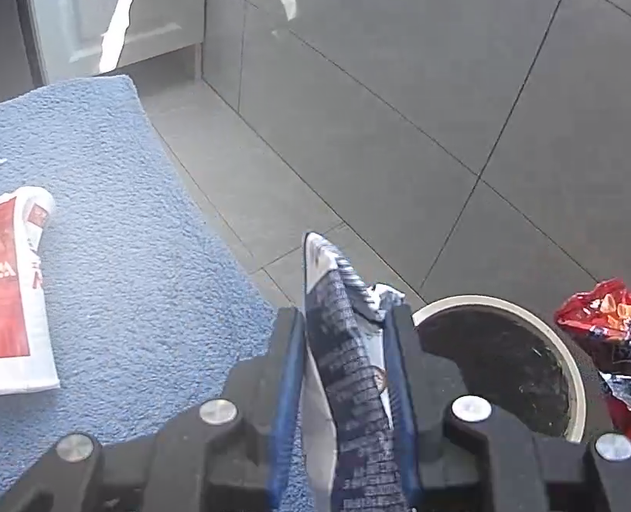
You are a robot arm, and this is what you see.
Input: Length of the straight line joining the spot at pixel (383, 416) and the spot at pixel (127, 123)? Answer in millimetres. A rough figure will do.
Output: 323mm
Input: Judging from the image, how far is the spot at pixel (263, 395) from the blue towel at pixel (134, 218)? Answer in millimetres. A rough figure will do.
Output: 233mm
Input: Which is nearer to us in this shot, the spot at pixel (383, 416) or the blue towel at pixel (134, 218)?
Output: The spot at pixel (383, 416)
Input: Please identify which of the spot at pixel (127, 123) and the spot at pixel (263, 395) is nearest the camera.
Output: The spot at pixel (263, 395)
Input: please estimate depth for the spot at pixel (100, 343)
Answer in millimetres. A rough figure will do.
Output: 242mm
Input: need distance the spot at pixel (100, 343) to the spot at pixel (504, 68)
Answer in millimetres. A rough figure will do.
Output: 499mm
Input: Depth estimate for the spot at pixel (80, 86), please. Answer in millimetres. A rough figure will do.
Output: 360mm
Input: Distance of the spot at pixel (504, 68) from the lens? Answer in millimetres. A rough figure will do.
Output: 492mm
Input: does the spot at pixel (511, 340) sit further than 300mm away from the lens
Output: Yes
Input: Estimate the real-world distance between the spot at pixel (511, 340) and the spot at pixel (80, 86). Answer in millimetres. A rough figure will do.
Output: 551mm
